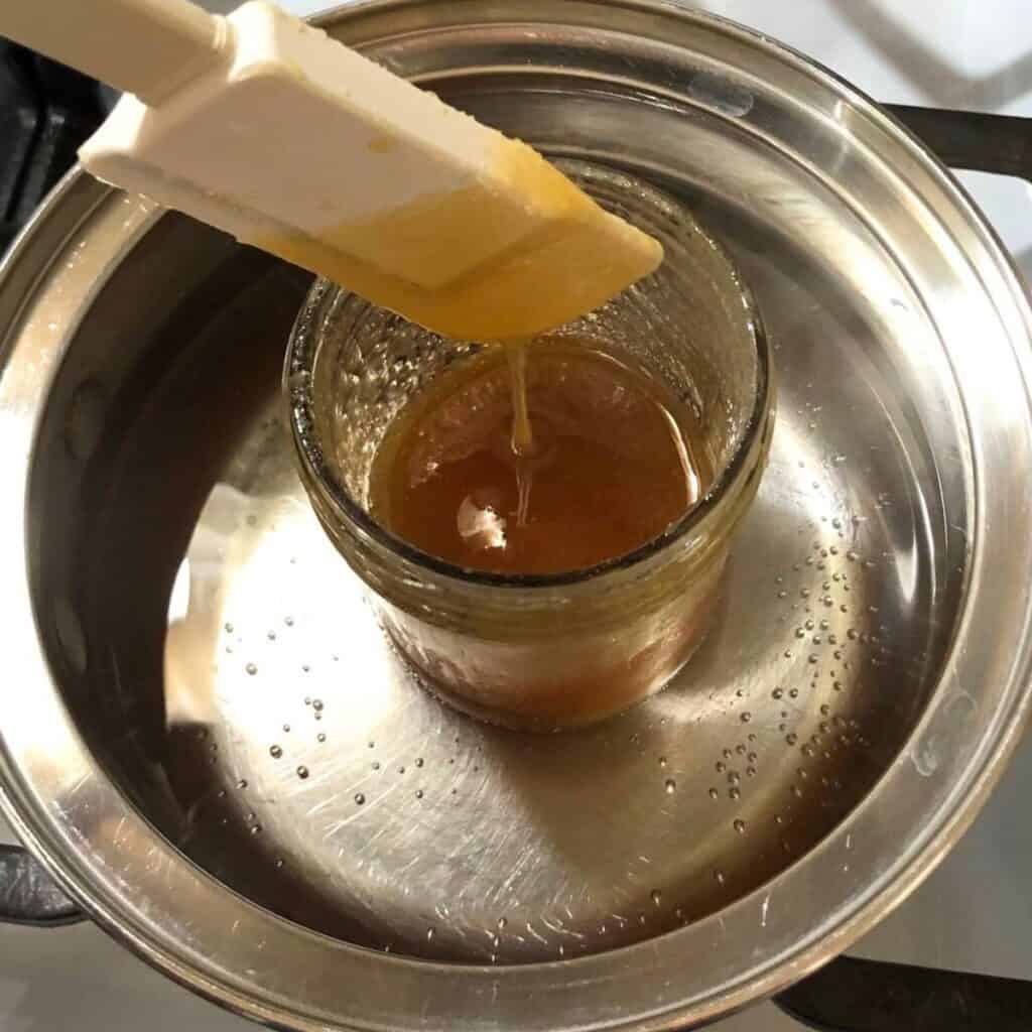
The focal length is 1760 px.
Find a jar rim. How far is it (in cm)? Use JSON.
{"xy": [498, 578], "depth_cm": 27.2}
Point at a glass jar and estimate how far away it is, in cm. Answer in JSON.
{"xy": [564, 611], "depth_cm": 27.8}
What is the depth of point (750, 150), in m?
0.33
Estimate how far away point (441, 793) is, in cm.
33.1
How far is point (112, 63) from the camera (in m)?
0.22
